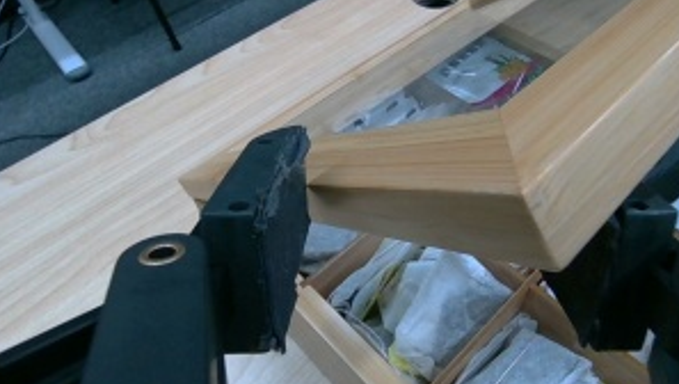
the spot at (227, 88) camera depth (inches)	17
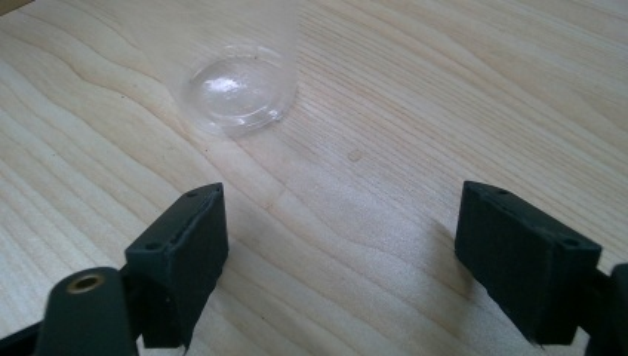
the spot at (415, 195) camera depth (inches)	4
